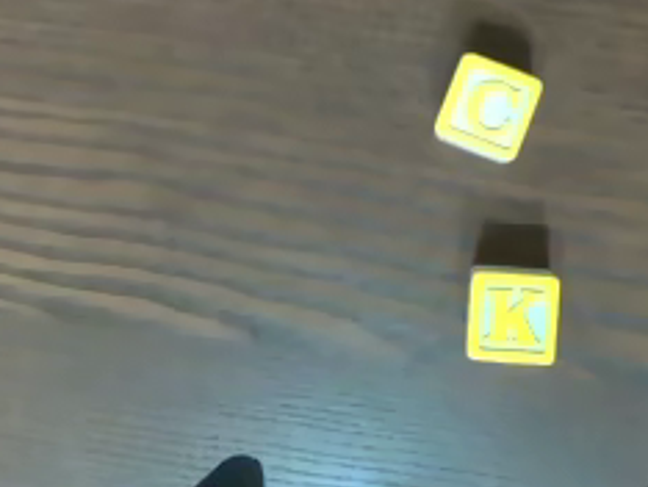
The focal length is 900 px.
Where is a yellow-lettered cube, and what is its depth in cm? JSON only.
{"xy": [491, 95], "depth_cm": 30.7}
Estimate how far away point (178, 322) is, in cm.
33.6
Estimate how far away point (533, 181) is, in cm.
33.7
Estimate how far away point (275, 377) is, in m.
0.336
